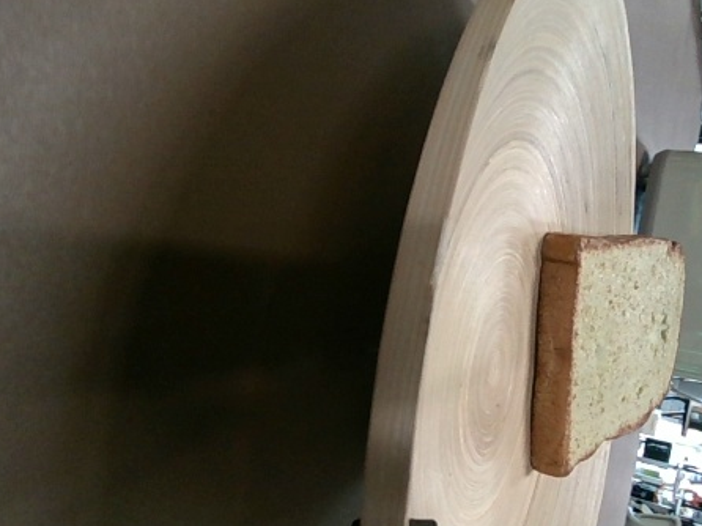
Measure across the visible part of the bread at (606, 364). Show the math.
Real size ≈ 10.2 cm
Edges: (602, 442), (613, 236)
Size in pixels = √((613 - 602)² + (442 - 236)²) = 206 px
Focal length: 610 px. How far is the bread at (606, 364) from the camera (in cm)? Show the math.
Distance = focal length · real size / size in pixels = 610 · 10.2 / 206 = 30.2 cm
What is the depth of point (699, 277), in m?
0.625
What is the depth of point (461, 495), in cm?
21.1
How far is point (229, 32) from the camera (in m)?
0.131
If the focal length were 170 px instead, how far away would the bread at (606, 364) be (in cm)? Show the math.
Distance = focal length · real size / size in pixels = 170 · 10.2 / 206 = 8.4 cm
